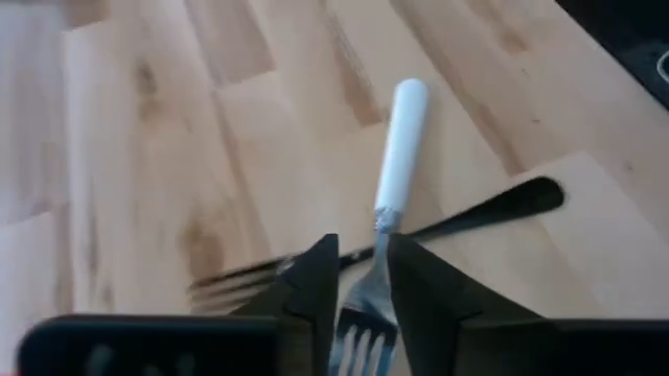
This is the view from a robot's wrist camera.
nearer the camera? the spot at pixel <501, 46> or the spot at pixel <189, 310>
spot at pixel <189, 310>
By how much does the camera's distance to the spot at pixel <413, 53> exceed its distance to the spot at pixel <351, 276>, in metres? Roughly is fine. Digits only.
0.05
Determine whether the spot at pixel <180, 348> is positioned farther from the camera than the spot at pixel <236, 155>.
No
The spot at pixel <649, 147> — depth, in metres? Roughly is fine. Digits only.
0.16
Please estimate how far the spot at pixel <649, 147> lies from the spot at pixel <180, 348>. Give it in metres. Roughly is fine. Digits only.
0.22
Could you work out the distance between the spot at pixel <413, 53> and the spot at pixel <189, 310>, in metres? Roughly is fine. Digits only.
0.18
